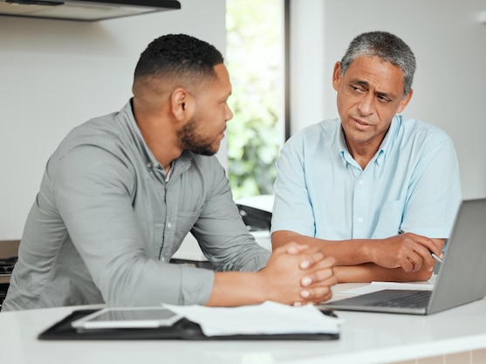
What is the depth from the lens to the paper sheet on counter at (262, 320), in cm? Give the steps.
Edges: (163, 304), (341, 322)
Real size parallel to the image plane ≈ 29.1 cm
Apparent size = √((341 − 163)² + (322 − 304)²) = 179 px
Focal length ≈ 1260 px
Distance = focal length × real size / apparent size = 1260 × 29.1 / 179 = 204.8 cm
